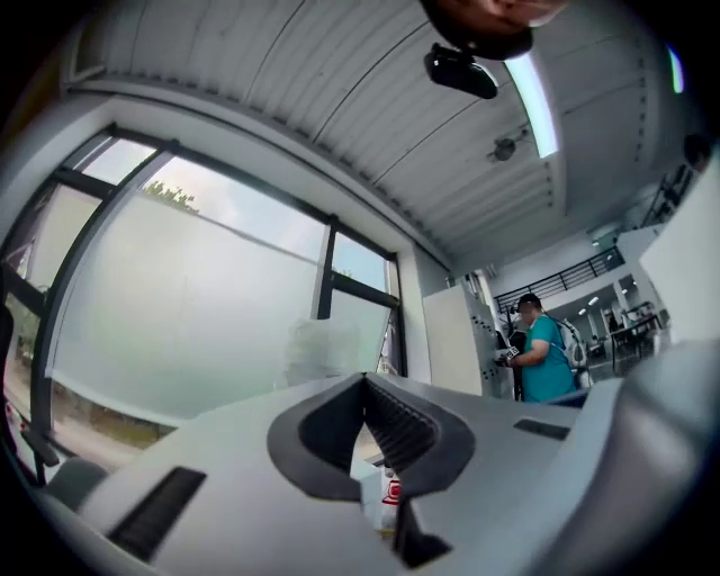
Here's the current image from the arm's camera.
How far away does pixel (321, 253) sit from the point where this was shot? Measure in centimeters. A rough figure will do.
Somewhere near 143 centimeters.

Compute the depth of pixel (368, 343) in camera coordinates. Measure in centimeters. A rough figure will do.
Pixel (368, 343) sits about 156 centimeters away.

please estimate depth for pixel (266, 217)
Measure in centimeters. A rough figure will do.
Maybe 122 centimeters.

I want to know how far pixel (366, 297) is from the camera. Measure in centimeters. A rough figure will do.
About 158 centimeters.

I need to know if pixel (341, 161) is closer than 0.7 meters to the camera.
No

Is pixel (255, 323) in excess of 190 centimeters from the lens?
No

